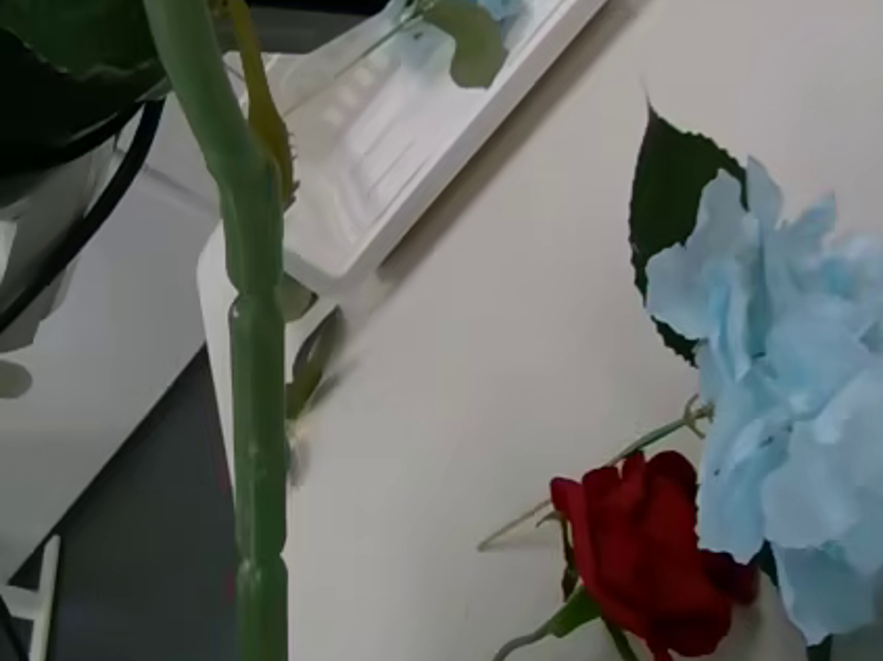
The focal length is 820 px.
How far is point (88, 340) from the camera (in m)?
2.51
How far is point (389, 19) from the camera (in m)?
0.82
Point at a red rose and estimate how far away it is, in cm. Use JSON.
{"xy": [635, 539], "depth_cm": 32.4}
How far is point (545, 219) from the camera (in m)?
0.57
